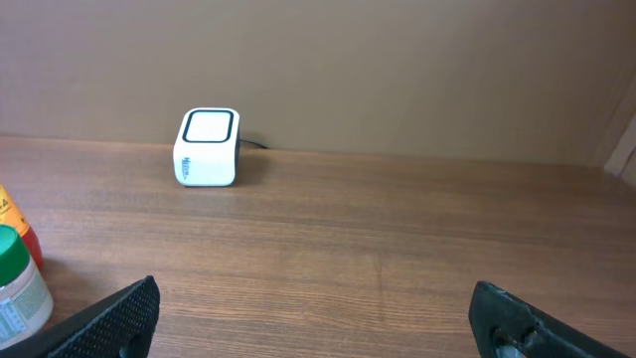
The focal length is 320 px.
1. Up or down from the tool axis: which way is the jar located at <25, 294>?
Down
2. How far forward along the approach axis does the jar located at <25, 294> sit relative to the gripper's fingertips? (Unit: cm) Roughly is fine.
About 11cm
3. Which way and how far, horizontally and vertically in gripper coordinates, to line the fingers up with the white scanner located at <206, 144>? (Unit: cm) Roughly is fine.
Left by 16cm, then down by 8cm
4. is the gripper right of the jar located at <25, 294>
Yes
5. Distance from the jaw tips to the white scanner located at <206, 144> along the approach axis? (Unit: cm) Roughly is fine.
About 38cm
